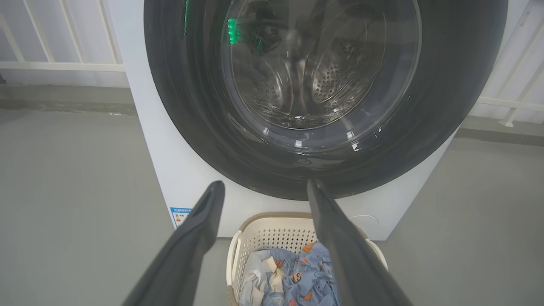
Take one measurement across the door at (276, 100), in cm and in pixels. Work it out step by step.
Physical size ≈ 45.8 cm
Edge pixels: (161, 100), (475, 100)
Apparent size = 475 - 161 = 314 px
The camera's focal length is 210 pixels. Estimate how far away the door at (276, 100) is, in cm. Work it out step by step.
Distance = focal length · physical size / apparent size = 210 · 45.8 / 314 = 30.6 cm
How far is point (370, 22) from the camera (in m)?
0.302
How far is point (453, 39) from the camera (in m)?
0.261
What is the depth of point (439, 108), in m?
0.311
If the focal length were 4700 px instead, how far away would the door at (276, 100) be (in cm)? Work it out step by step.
Distance = focal length · physical size / apparent size = 4700 · 45.8 / 314 = 685.5 cm
